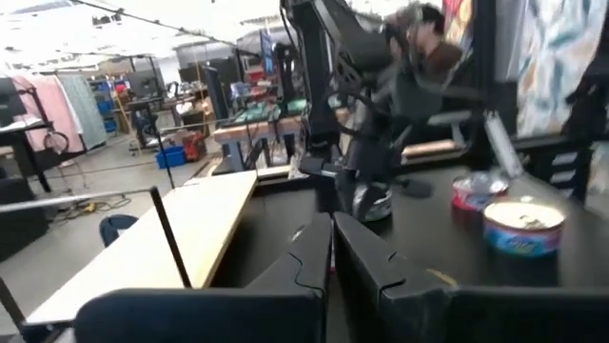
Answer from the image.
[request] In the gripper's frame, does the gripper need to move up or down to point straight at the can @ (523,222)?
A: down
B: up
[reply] A: down
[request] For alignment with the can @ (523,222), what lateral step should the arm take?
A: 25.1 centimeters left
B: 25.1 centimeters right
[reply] B: 25.1 centimeters right
